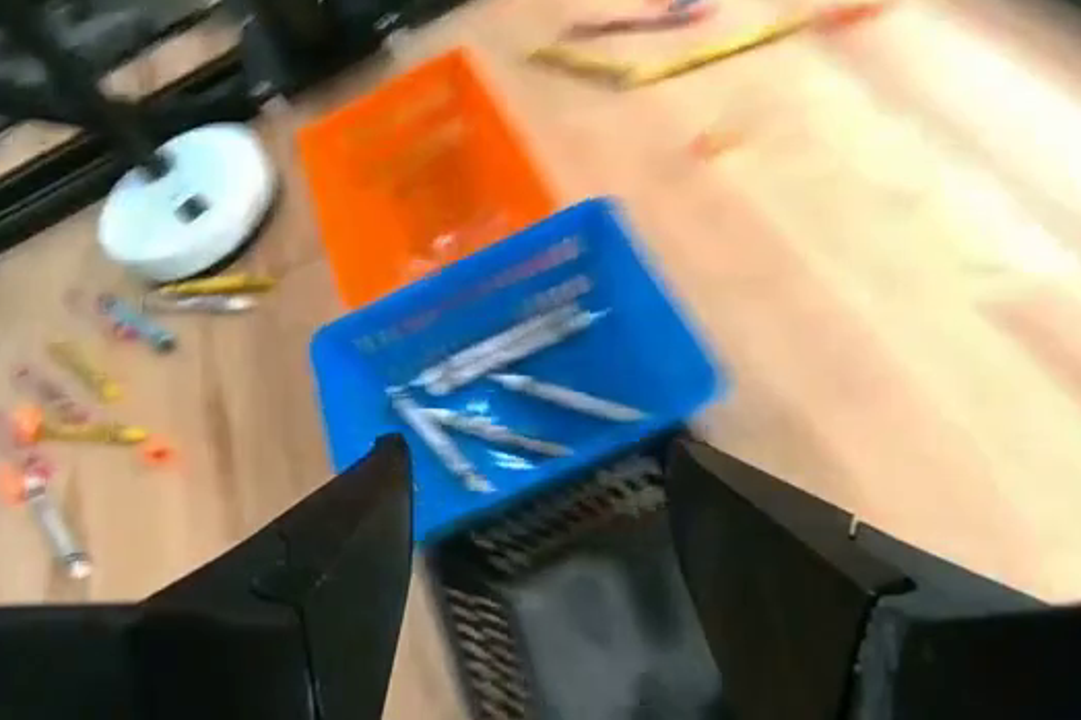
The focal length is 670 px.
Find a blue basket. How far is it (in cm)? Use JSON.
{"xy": [636, 362], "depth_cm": 31.7}
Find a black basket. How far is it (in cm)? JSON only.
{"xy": [578, 642], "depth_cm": 26.7}
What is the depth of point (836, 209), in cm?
33.0
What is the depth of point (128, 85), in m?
0.617
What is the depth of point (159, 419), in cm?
39.7
